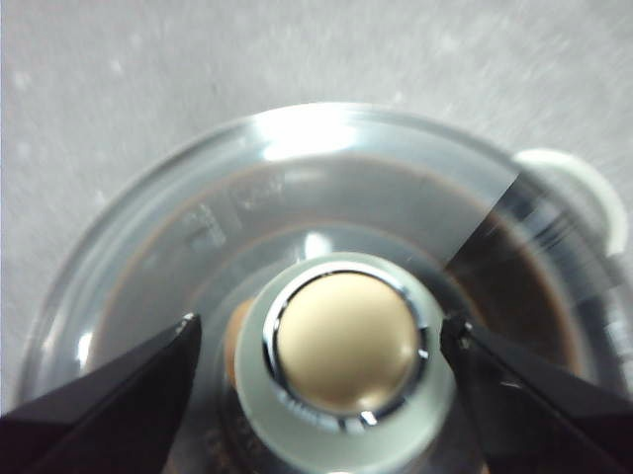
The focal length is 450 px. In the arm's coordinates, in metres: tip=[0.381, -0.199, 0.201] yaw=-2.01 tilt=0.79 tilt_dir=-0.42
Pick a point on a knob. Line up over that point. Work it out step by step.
Knob: pixel (347, 347)
Where the gripper would land: (323, 328)
Offset right in the picture ≈ 0.007 m
Offset up in the picture ≈ -0.006 m
Picture right, in the arm's axes = (cos(yaw), sin(yaw)) = (cos(-2.01), sin(-2.01)) = (-0.425, -0.905)
Picture up, in the arm's axes = (-sin(yaw), cos(yaw)) = (0.905, -0.425)
Move = offset right * picture right + offset up * picture up = 0.007 * (-0.425, -0.905) + (-0.006) * (0.905, -0.425) = (-0.008, -0.004) m
New position = tip + move = (0.381, -0.199) + (-0.008, -0.004) = (0.373, -0.203) m
Distance to move = sqrt((-0.008)^2 + (-0.004)^2) = 0.009 m
Lined up to begin with (within 0.02 m)? 0.009 < 0.02, so yes
